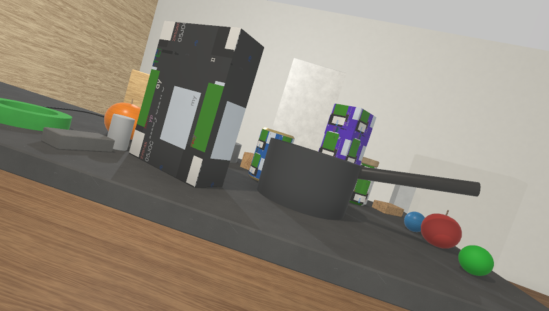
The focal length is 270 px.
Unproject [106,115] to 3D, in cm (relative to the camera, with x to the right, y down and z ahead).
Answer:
(-32.7, -7.9, 52.9)

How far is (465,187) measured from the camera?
0.401 m

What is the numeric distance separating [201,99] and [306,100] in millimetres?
1818

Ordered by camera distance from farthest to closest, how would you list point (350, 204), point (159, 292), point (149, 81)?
point (159, 292), point (350, 204), point (149, 81)

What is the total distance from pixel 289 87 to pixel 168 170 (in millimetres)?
1840

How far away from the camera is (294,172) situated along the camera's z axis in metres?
0.419

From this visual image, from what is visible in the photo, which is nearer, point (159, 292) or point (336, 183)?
point (336, 183)

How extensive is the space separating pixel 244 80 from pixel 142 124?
0.187 m

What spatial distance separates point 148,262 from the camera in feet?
4.366

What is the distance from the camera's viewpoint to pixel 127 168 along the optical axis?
0.368 meters

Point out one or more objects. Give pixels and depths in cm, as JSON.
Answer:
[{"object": "ball", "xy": [476, 260], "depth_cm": 36.2}, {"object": "box", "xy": [196, 101], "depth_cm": 38.5}, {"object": "cylinder", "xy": [120, 131], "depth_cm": 44.6}]

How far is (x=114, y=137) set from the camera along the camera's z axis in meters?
0.445

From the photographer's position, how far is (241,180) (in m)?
0.518

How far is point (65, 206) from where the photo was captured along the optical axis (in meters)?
1.616

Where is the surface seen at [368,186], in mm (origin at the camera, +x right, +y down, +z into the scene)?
(225, 75, 649)

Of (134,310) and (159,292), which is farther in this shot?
(159,292)

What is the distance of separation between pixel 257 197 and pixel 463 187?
0.307 metres

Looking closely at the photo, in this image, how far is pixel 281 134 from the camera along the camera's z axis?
552mm
